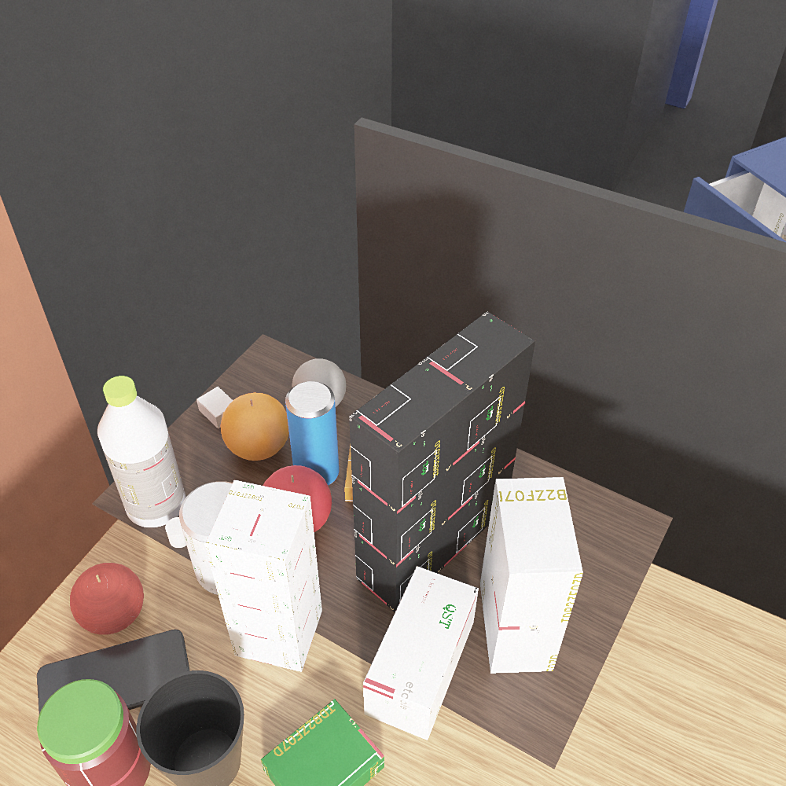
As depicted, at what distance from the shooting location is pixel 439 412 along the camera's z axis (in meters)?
0.78

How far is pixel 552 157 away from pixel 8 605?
1961 mm

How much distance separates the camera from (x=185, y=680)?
80.6 cm

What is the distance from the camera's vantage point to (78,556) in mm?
1598

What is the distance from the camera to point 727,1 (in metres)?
3.59

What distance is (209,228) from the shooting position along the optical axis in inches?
101.99

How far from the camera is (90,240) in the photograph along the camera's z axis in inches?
100.43

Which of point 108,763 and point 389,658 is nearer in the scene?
point 108,763

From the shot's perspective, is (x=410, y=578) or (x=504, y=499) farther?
(x=410, y=578)

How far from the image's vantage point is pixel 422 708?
810mm

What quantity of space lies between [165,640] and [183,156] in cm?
220.3

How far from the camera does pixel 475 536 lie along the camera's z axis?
3.302 ft

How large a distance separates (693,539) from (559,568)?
2.527 ft

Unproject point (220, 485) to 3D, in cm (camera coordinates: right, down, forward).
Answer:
(-17.5, 9.4, 92.1)

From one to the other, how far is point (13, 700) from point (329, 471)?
395 millimetres

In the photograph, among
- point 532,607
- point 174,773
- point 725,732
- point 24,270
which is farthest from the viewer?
point 24,270

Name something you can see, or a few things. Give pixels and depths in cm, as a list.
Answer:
- block (214, 405): 111.1 cm
- box (325, 753): 82.0 cm

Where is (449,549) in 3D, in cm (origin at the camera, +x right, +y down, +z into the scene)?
(6.1, 16.7, 96.7)
